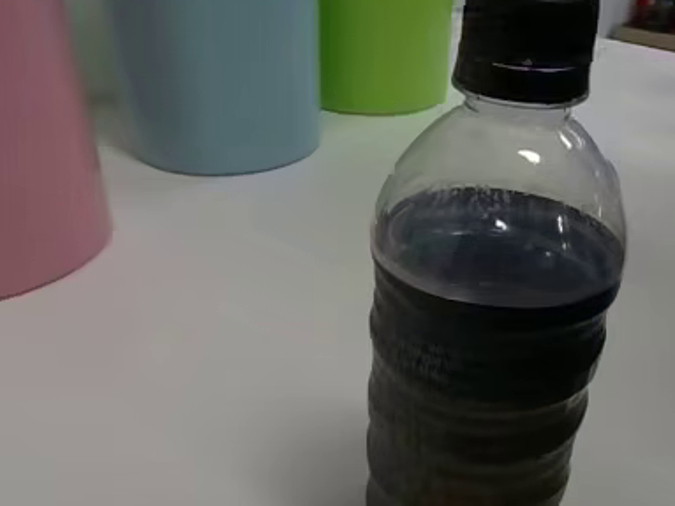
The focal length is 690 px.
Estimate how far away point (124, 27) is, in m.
0.454
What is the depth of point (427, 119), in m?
0.620
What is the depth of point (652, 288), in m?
0.402
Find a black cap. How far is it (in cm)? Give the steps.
Pixel: (526, 37)
Edges: (462, 30), (593, 49)
Apparent size = sqrt((593 - 462)**2 + (49 - 30)**2) = 132 px
Actual size ~ 2.9 cm
Distance = focal length * actual size / apparent size = 690 * 2.9 / 132 = 15.2 cm
